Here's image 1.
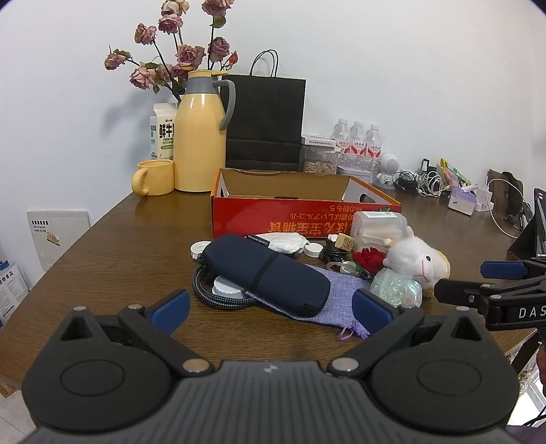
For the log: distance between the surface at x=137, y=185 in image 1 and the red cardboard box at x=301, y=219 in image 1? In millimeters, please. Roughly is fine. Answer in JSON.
{"estimate_mm": 378}
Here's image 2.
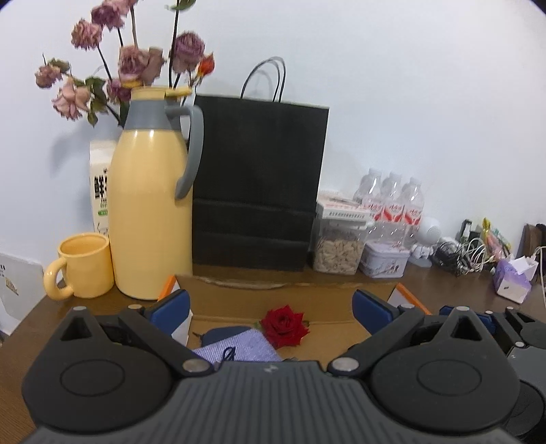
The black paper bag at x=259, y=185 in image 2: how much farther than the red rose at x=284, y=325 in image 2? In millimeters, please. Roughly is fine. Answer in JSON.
{"estimate_mm": 164}
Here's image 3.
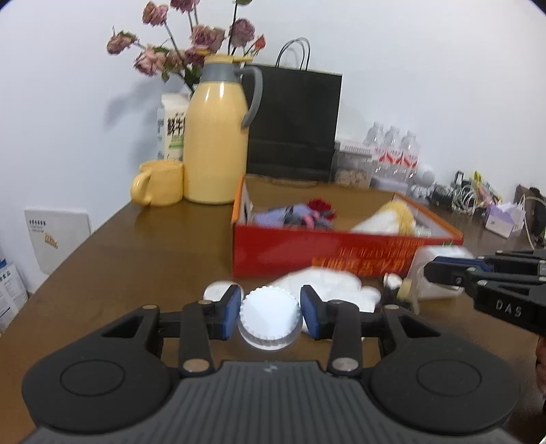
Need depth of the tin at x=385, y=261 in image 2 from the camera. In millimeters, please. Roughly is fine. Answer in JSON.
{"estimate_mm": 512}
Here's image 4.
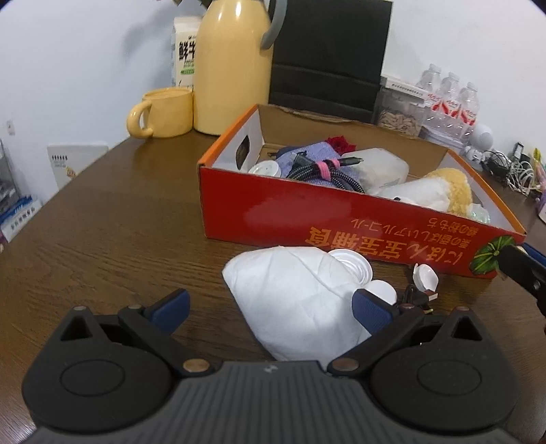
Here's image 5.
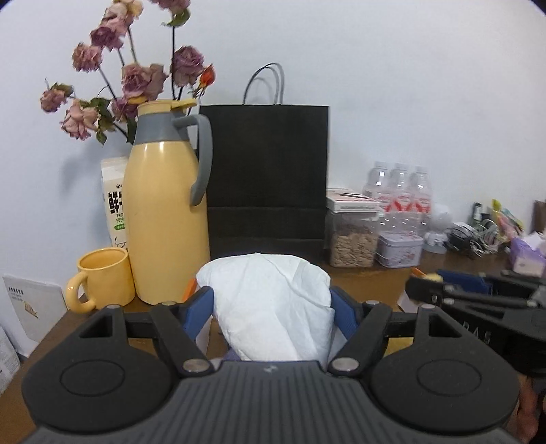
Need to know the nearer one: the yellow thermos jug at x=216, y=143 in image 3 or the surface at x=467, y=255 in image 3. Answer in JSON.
{"estimate": "surface at x=467, y=255 in image 3"}
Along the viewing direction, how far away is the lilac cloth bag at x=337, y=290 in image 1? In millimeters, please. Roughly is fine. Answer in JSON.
{"estimate_mm": 287}
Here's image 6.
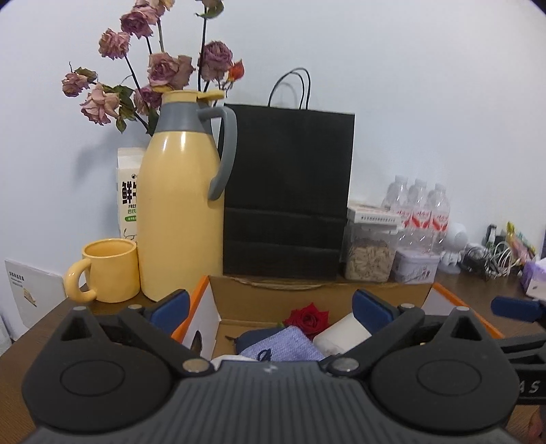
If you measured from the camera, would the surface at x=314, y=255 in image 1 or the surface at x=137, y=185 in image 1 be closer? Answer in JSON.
{"estimate": "surface at x=314, y=255 in image 1"}
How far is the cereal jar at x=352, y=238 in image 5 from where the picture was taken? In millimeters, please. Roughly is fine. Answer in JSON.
{"estimate_mm": 501}
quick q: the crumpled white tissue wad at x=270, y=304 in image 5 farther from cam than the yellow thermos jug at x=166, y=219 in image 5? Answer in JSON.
{"estimate": false}
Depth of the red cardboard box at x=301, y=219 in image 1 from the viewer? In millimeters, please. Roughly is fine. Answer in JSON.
{"estimate_mm": 394}
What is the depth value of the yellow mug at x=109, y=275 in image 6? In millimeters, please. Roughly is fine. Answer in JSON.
{"estimate_mm": 313}
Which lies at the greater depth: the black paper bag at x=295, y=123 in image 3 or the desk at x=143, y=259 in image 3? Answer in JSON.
{"estimate": "black paper bag"}
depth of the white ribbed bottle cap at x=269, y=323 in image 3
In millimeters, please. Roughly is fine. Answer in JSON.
{"estimate_mm": 126}
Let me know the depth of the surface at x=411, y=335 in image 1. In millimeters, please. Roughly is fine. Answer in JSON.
{"estimate_mm": 75}
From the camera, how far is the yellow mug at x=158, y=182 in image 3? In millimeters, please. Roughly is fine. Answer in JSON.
{"estimate_mm": 461}
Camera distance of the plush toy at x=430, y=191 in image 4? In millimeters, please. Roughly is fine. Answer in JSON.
{"estimate_mm": 201}
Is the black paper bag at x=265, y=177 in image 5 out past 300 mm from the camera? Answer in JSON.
{"estimate": true}
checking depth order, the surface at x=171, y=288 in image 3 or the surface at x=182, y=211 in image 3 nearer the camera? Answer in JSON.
{"estimate": "surface at x=171, y=288 in image 3"}
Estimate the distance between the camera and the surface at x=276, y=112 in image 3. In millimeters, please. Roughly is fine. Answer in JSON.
{"estimate_mm": 591}
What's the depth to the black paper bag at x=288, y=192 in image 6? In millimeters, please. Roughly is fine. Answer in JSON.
{"estimate_mm": 468}
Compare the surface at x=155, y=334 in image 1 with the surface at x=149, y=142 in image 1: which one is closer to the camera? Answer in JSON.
{"estimate": "surface at x=155, y=334 in image 1"}
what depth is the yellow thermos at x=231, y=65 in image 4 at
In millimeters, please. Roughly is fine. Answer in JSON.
{"estimate_mm": 341}
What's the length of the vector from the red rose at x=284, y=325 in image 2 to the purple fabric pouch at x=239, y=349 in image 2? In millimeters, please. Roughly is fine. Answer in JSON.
{"estimate_mm": 78}
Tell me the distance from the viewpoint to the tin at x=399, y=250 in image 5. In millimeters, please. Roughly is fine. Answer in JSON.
{"estimate_mm": 508}
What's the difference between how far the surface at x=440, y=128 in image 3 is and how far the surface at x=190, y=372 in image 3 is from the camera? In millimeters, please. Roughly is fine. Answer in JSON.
{"estimate_mm": 653}
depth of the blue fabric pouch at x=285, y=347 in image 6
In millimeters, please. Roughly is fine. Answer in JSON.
{"estimate_mm": 228}
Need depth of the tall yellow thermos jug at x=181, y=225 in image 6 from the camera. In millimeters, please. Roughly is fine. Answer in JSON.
{"estimate_mm": 328}
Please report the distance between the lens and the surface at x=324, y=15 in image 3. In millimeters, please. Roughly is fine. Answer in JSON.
{"estimate_mm": 558}
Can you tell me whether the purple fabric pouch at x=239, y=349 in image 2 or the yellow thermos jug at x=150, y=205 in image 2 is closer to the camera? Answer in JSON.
{"estimate": "purple fabric pouch"}
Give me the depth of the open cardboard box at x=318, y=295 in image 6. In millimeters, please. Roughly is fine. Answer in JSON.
{"estimate_mm": 315}
